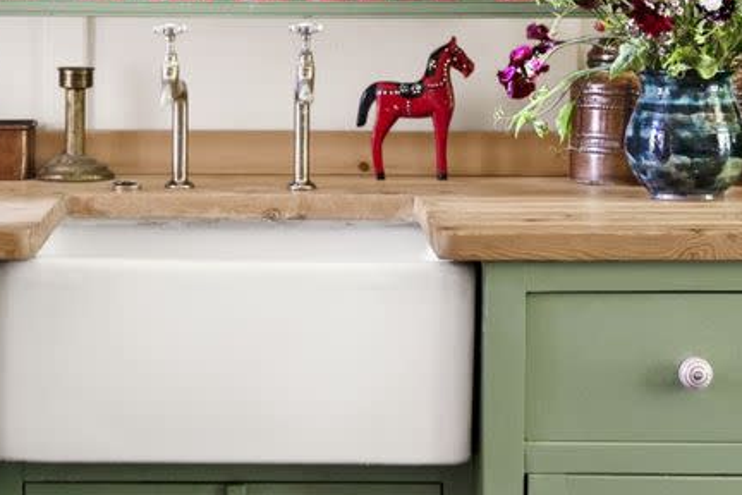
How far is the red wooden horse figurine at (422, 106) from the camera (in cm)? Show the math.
Opposite edges: (445, 42), (444, 181)
Actual span ≈ 22.3 cm
Span in pixels = √((445 - 444)² + (181 - 42)²) = 139 px
Focal length ≈ 1920 px
Depth = focal length × actual span / span in pixels = 1920 × 22.3 / 139 = 308.0 cm
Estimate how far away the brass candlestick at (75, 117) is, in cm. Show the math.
Opposite edges: (76, 65), (76, 184)
Actual span ≈ 19.2 cm
Span in pixels = 184 - 65 = 119 px
Depth = focal length × actual span / span in pixels = 1920 × 19.2 / 119 = 309.8 cm
